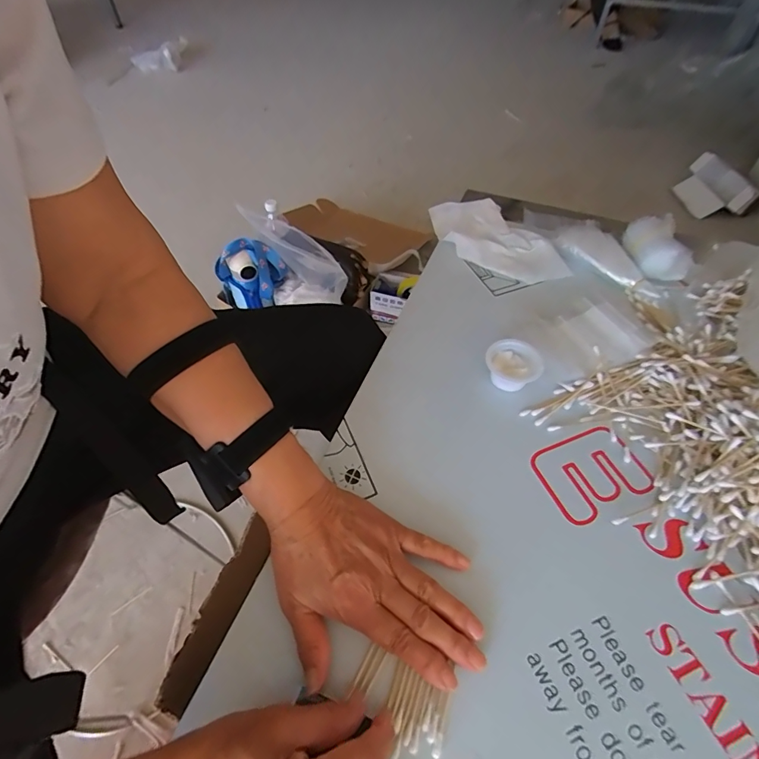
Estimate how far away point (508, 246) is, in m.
0.536
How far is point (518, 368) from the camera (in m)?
0.402
